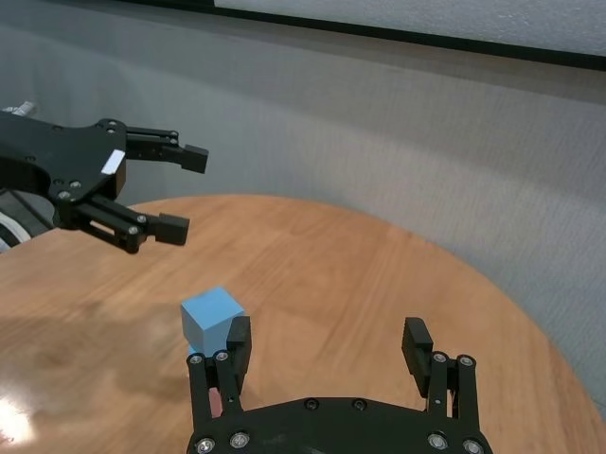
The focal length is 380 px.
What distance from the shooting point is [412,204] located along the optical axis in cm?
51.6

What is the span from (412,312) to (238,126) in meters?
0.47

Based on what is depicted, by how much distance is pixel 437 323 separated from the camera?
1.229ft

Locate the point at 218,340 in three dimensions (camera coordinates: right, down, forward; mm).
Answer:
(-53, 71, 235)

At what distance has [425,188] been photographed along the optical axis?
49.5 centimetres

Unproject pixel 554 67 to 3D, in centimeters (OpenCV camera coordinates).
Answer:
(24.7, -15.9, 36.4)

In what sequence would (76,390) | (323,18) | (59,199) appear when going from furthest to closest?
(323,18) → (76,390) → (59,199)

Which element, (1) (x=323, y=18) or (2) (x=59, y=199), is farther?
(1) (x=323, y=18)

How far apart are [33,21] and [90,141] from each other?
1.20 meters

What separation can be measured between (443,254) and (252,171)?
38.2cm

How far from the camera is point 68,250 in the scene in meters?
0.42

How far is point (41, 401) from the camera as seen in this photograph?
0.27 m

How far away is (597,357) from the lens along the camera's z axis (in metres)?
0.43

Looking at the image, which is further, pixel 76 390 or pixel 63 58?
pixel 63 58

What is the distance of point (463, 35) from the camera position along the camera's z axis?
1.268 feet

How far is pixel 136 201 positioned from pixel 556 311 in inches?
39.96

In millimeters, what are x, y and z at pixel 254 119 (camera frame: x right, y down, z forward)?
(-85, -191, 652)

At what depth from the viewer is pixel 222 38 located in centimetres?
63.0

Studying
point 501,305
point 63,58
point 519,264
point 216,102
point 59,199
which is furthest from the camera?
point 63,58

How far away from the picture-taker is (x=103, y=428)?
0.26 metres

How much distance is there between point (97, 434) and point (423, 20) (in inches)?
19.07

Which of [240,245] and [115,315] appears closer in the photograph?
[115,315]

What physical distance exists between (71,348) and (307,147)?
1.385ft
